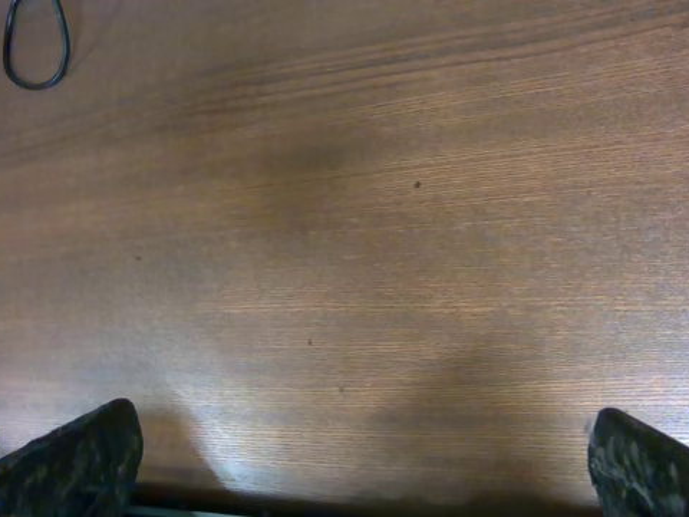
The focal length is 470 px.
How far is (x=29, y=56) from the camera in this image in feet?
1.684

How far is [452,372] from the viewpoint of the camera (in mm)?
324

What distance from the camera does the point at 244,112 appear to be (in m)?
0.407

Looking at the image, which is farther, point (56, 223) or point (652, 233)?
point (56, 223)

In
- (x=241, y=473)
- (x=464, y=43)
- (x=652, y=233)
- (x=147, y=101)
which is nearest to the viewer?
(x=652, y=233)

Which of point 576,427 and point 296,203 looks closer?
point 576,427

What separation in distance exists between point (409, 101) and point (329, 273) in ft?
0.479

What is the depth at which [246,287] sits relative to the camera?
39.0 centimetres

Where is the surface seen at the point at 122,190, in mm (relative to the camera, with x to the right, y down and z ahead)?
(-208, -64, 448)

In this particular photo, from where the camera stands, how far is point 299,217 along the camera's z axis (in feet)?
1.241

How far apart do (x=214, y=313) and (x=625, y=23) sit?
37.6 cm

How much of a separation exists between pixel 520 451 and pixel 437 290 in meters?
0.121

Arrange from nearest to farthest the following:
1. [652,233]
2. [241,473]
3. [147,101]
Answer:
[652,233], [241,473], [147,101]

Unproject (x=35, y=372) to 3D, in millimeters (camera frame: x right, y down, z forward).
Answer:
(-300, 111, 466)

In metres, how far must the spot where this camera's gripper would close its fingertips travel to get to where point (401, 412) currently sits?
0.254

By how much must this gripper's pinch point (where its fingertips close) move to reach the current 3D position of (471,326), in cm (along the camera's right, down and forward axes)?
(8.4, 1.3, 22.8)

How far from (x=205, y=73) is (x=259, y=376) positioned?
0.893 ft

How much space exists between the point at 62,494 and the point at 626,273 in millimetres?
314

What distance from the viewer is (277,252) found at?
38.2 centimetres

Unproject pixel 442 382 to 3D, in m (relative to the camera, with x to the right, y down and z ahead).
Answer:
(0.070, 0.088, 0.326)

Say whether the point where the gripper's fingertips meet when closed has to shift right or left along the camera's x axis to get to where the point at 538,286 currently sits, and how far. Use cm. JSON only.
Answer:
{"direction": "right", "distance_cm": 12.7}

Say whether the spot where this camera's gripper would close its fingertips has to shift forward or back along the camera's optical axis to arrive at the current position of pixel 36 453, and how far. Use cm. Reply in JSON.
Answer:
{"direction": "back", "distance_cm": 2.4}

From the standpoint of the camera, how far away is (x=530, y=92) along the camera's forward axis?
322mm

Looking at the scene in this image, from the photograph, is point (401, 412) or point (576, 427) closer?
point (576, 427)

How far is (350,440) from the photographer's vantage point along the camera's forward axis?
0.346 meters

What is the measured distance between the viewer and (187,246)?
415mm
